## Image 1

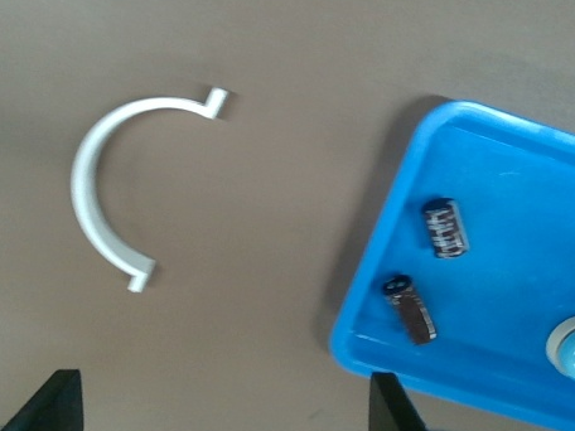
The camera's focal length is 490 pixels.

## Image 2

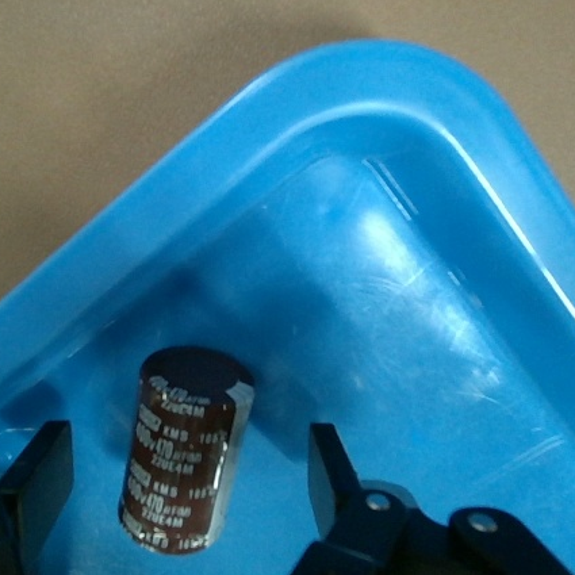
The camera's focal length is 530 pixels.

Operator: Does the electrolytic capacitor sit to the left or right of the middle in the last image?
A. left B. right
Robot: A. left
